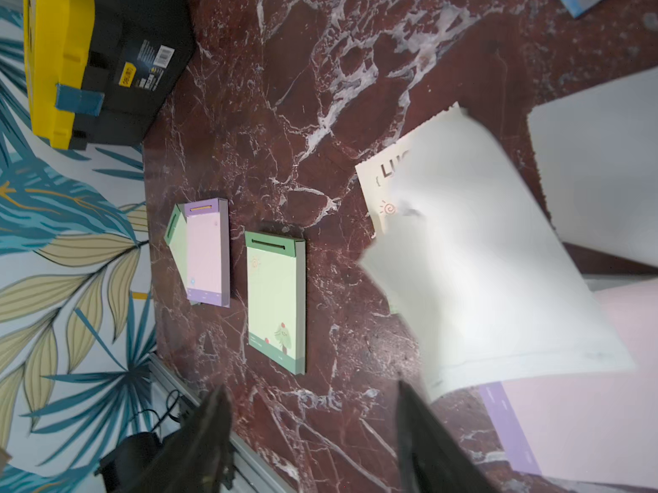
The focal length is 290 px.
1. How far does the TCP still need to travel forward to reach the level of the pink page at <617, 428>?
Roughly 2.7 cm
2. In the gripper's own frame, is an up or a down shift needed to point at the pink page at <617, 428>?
Down
